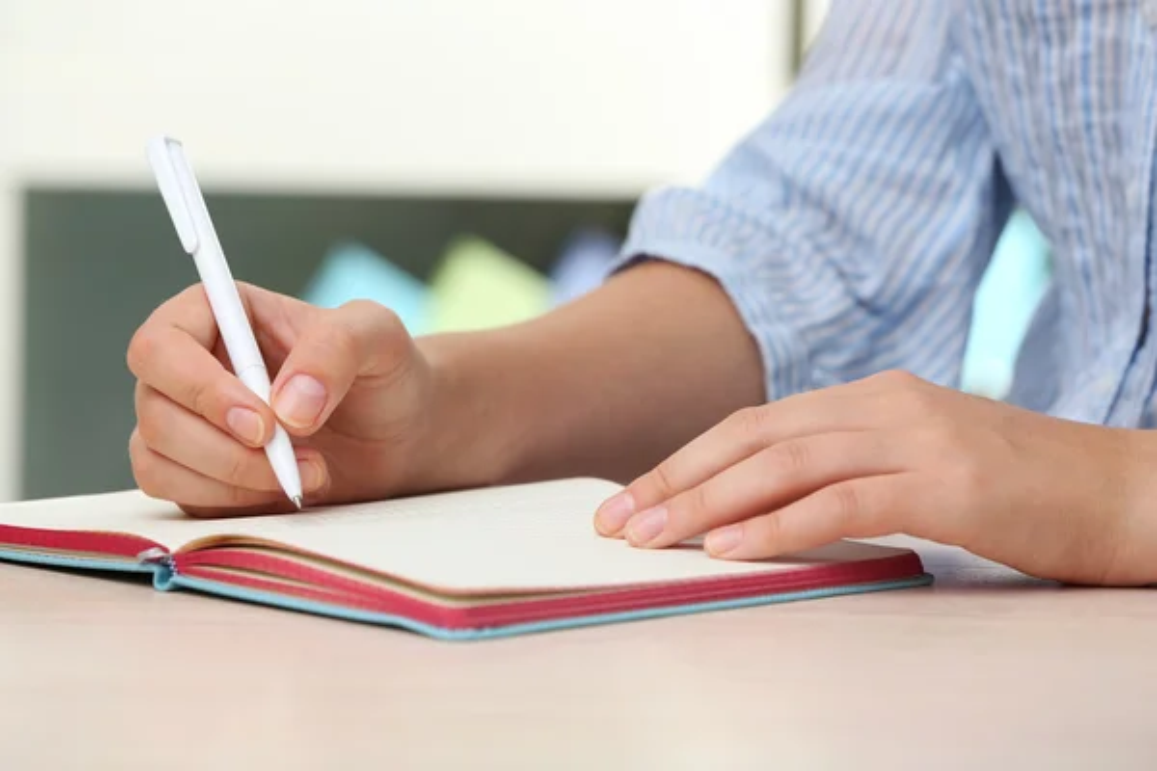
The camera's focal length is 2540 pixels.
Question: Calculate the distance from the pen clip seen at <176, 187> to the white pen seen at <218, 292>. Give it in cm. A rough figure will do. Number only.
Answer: 4

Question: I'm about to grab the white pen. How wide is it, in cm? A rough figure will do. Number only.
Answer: 1

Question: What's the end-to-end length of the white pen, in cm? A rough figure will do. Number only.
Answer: 14

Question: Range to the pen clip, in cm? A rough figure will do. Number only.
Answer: 88

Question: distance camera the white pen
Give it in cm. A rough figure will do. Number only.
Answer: 87

